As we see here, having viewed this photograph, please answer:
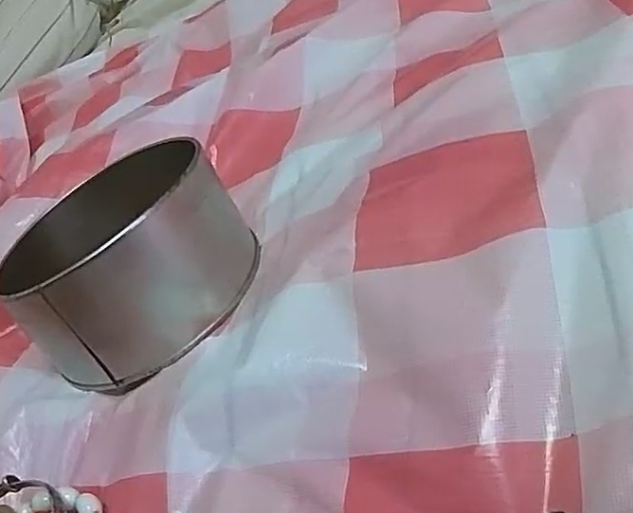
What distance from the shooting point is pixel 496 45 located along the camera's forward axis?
0.234 metres

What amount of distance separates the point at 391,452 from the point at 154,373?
10.4 cm

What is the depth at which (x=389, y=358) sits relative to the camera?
14.3 centimetres

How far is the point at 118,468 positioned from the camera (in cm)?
16.3

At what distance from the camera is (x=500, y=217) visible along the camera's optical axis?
15.5cm

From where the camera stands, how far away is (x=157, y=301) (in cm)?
18.9

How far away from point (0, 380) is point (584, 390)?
0.748ft

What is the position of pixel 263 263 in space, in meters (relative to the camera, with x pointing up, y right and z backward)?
(-0.002, -0.019, -0.218)

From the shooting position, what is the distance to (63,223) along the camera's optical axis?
250mm

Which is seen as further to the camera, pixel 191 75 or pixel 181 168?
pixel 191 75

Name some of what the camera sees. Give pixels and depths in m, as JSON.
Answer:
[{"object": "red-and-white checked sheet", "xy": [604, 307], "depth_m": 0.121}]

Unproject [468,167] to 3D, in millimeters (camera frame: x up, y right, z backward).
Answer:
(29, 47, -179)

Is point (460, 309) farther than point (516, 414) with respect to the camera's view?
Yes

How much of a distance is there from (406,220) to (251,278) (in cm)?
6.8

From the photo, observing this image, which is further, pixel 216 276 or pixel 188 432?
pixel 216 276

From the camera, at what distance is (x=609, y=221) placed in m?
0.135

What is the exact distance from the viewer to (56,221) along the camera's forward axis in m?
0.248

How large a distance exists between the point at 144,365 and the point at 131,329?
1.5cm
